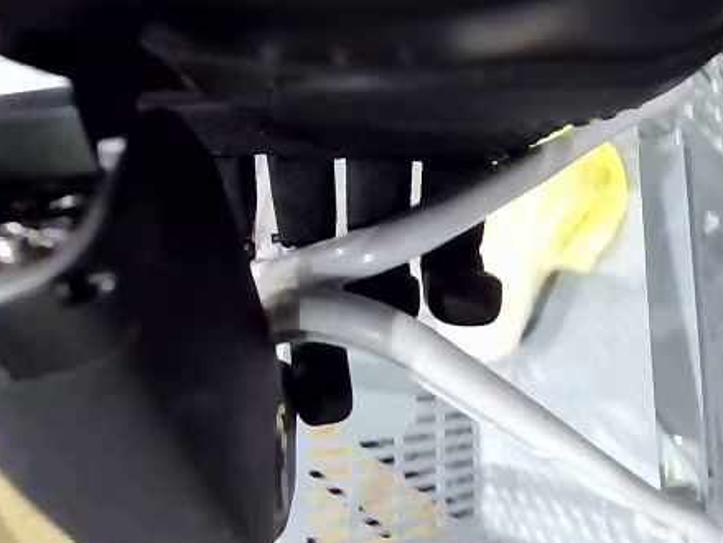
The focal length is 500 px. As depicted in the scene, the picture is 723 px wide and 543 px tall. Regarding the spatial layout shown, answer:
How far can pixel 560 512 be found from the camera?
0.360 metres

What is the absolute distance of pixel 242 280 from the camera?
64 mm

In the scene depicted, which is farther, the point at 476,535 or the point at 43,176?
the point at 476,535

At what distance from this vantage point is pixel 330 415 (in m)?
0.113

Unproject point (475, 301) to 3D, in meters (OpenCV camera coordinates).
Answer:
(0.028, 0.007, 0.122)

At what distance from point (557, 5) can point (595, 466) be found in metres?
0.134

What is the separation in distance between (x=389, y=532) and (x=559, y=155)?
304 millimetres

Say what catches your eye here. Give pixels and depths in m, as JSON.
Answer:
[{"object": "basket handle", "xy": [511, 418], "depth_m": 0.118}]

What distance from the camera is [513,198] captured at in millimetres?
94

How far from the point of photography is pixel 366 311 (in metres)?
0.092

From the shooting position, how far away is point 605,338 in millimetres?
311

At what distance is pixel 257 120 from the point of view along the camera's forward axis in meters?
0.064

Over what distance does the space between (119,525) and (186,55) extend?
57 mm

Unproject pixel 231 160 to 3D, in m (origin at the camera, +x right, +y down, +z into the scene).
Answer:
(-0.022, -0.019, 0.085)

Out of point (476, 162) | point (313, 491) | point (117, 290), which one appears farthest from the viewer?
point (313, 491)

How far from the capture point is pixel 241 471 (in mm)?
69

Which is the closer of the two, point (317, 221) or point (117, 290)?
point (117, 290)
